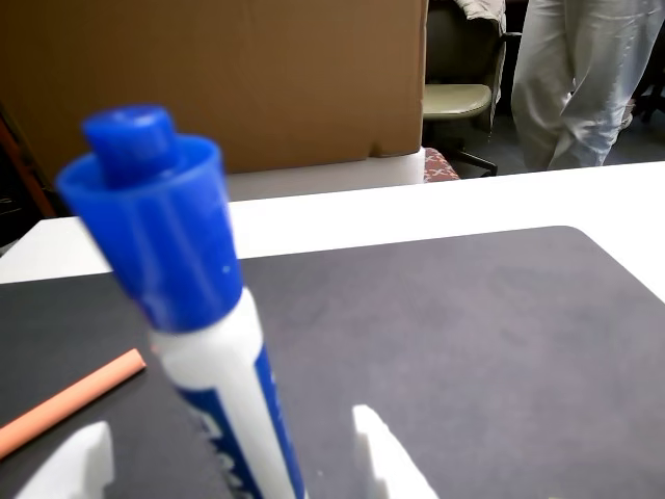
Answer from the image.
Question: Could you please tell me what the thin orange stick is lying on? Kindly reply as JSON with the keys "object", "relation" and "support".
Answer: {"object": "orange stick", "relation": "on", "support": "dark grey mat"}

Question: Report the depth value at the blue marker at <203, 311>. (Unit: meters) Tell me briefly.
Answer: The camera is separated from the blue marker at <203, 311> by 0.050 meters.

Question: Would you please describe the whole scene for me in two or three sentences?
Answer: A blue and white marker with a blue cap stands out in the foreground, with the pale tips of a gripper at the bottom edge. Behind it are a dark mat on a white table and an orange stick at the left. Further back there are a large brown cardboard box, a chair and the legs of a person in light-coloured trousers.

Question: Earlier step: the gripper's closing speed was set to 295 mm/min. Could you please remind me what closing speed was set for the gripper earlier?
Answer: 295 mm/min

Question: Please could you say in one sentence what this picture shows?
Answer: The picture shows a close view of a blue and white marker between gripper tips, above a dark mat on a white table.

